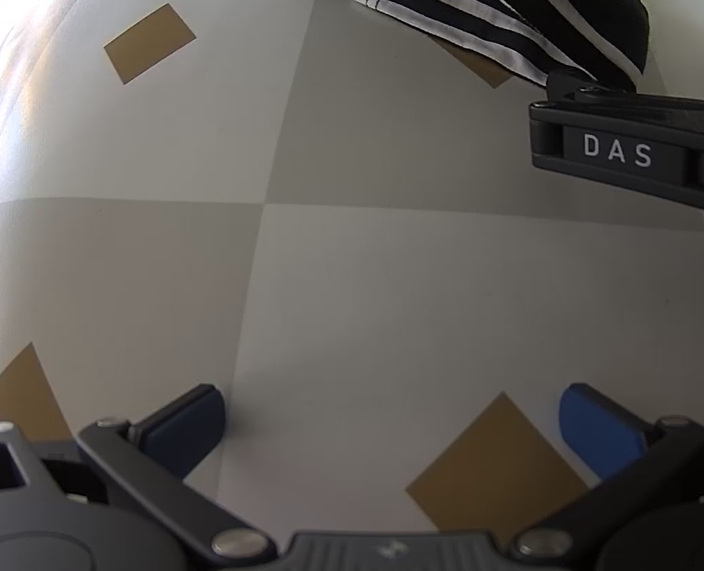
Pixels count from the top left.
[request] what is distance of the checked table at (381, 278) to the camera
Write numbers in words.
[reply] One hundred sixty-six millimetres
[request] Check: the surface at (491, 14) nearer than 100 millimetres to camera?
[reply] No
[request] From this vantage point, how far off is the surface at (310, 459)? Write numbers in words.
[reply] One hundred forty-four millimetres
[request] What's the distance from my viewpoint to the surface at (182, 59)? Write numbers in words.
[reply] Two hundred sixteen millimetres
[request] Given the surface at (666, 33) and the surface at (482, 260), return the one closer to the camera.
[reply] The surface at (482, 260)
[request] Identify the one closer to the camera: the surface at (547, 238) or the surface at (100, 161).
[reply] The surface at (547, 238)
